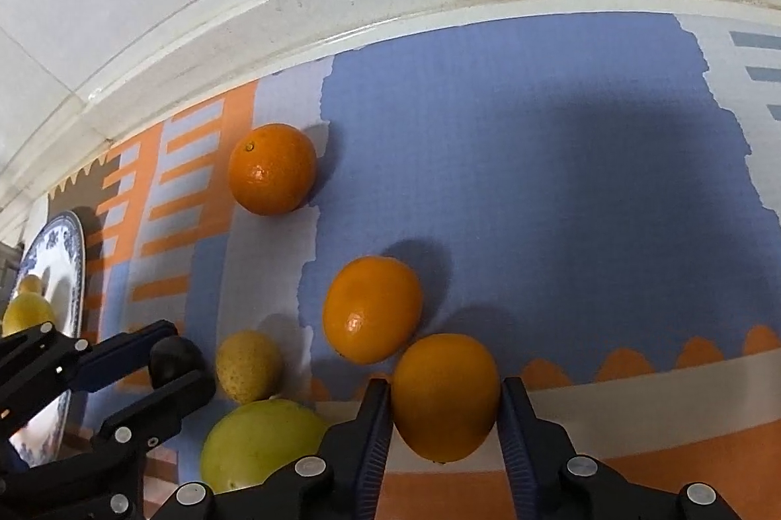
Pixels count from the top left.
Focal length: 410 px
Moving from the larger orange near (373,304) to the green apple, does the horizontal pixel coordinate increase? no
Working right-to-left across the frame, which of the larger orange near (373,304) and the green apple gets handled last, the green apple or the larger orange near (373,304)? the green apple
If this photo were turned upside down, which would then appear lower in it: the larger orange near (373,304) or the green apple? the larger orange
